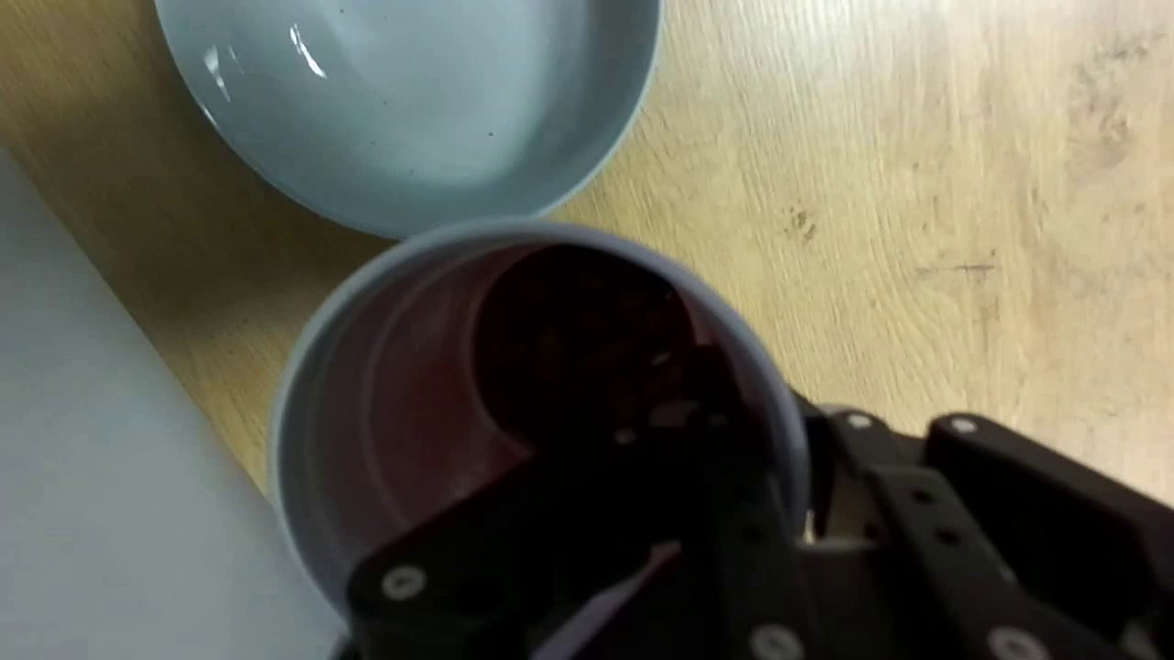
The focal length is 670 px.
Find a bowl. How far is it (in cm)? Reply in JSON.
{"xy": [434, 113], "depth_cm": 30.6}
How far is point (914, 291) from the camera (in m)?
0.375
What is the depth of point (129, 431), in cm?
33.1
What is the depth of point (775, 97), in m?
0.319
